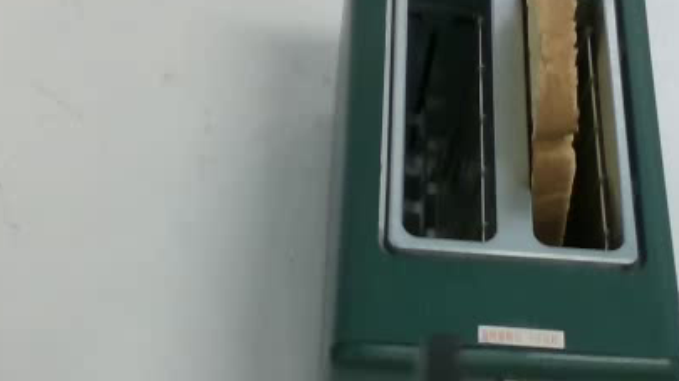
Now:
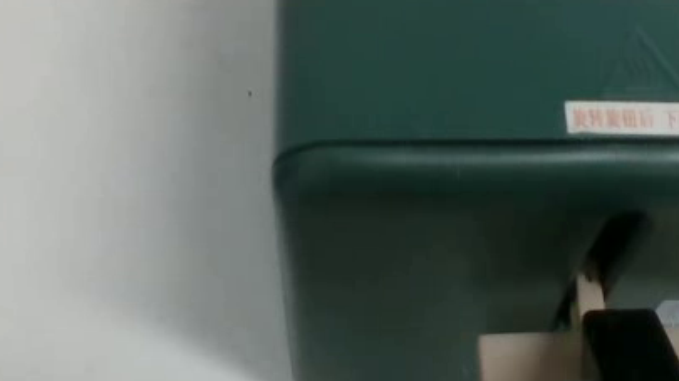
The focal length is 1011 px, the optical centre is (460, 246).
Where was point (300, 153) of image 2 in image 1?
[345, 344]
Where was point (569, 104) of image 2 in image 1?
[480, 327]
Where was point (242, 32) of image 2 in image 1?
[288, 218]
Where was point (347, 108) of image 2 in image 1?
[371, 323]
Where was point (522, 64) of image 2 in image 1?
[459, 304]
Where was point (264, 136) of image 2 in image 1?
[299, 290]
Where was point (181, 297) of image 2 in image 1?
out of view
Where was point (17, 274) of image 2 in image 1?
[134, 375]
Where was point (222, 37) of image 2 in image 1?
[275, 221]
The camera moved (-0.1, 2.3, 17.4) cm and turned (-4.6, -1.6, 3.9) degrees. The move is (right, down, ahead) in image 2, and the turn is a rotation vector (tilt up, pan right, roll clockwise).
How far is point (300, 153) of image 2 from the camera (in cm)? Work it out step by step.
Same point in image 1: (345, 344)
Lens distortion: small
With the camera's turn undone = (345, 344) rotated by (4.6, 1.6, -3.9) degrees = (378, 269)
Disparity in y = 269 − 153 = 116 px
Pixels from centre = 269 − 246 = 23 px
Depth = (focal length × move down − pixels from centre × move ahead) ÷ disparity = (1011 × 2.3 − 23 × 17.4) ÷ 116 = (2325.3 − 400.2) ÷ 116 = 1925.1 ÷ 116 = 16.6 cm
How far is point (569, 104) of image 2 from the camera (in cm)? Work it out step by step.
Same point in image 1: (480, 327)
Lens distortion: small
With the camera's turn undone = (480, 327) rotated by (4.6, 1.6, -3.9) degrees = (511, 243)
Disparity in y = 243 − 104 = 139 px
Pixels from centre = 243 − 246 = -3 px
Depth = (focal length × move down − pixels from centre × move ahead) ÷ disparity = (1011 × 2.3 − (-3) × 17.4) ÷ 139 = (2325.3 − (-52.2)) ÷ 139 = 2377.5 ÷ 139 = 17.1 cm
